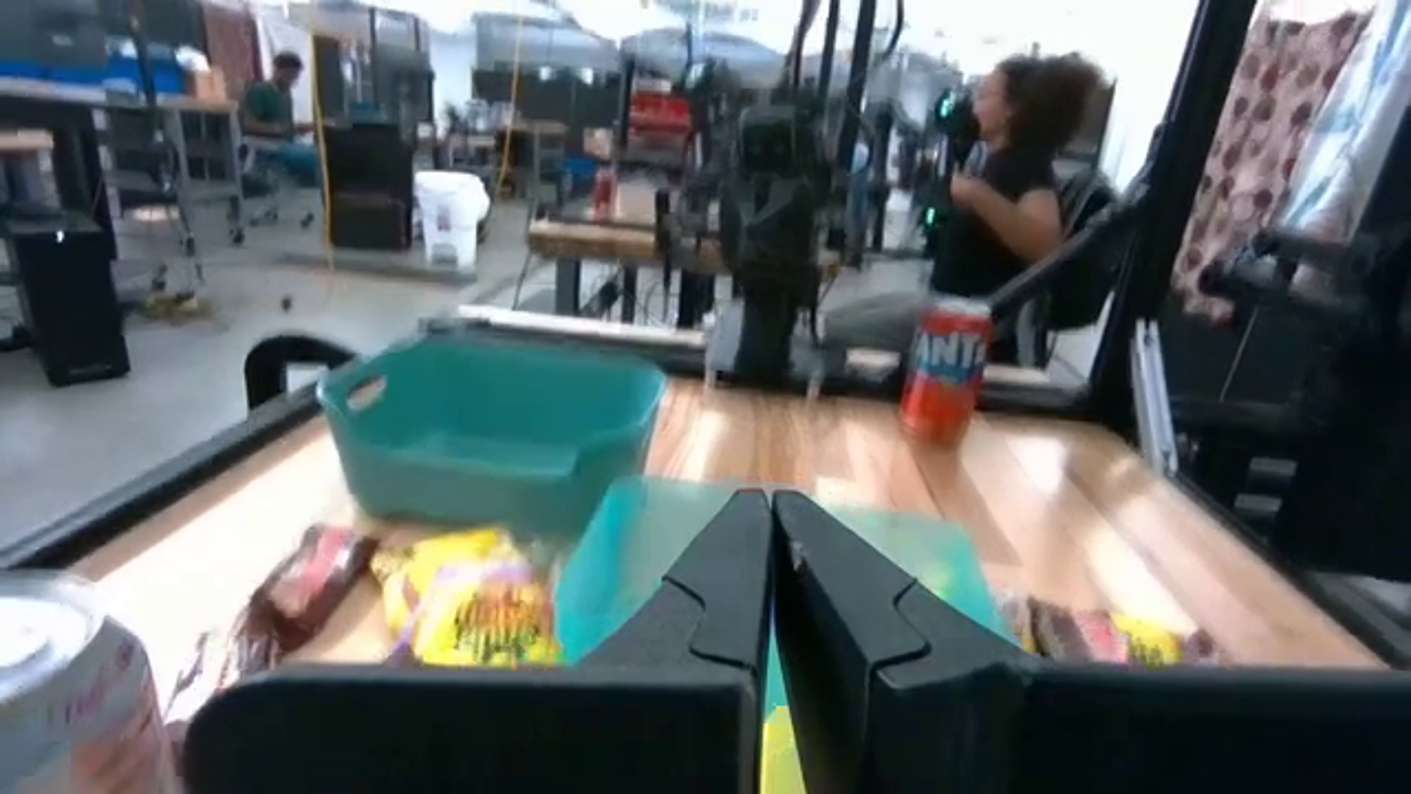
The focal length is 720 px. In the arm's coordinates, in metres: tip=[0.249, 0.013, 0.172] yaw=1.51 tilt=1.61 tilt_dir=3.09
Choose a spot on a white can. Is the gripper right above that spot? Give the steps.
White can: at (84, 742)
Going straight down, the gripper lands: below the picture
Error right in the picture ~ -0.156 m
Error up in the picture ~ 0.039 m
Picture right, in the arm's axes = (cos(yaw), sin(yaw)) = (cos(1.51), sin(1.51)) = (0.061, 0.998)
Picture up, in the arm's axes = (-sin(yaw), cos(yaw)) = (-0.998, 0.061)
Move = error right * picture right + error up * picture up = -0.156 * (0.061, 0.998) + 0.039 * (-0.998, 0.061) = (-0.048, -0.153) m
Goal = tip + move = (0.249, 0.013) + (-0.048, -0.153) = (0.201, -0.140) m
Length of the move = sqrt((-0.048)**2 + (-0.153)**2) = 0.160 m
Lined up (within 0.02 m)? 0.160 >= 0.02, so no
